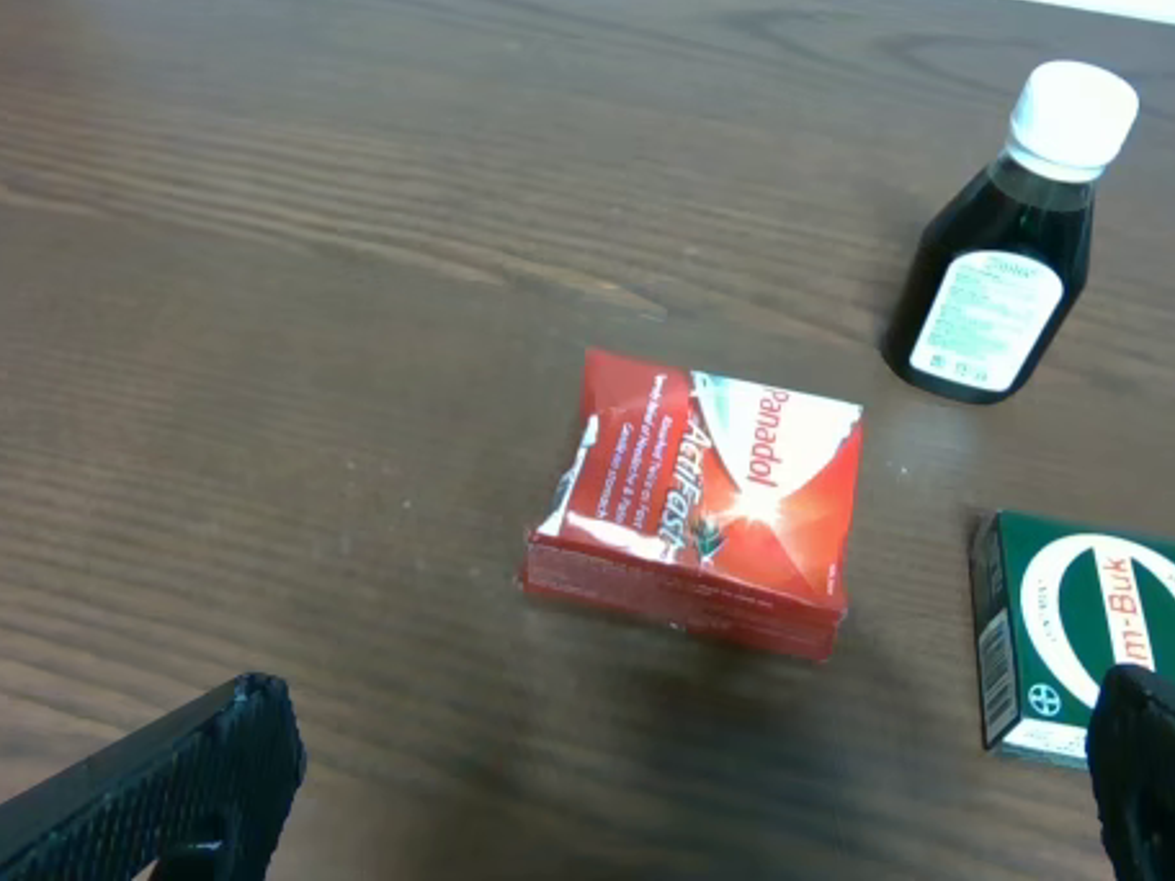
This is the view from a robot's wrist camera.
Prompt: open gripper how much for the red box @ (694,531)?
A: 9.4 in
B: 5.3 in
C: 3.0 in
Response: C

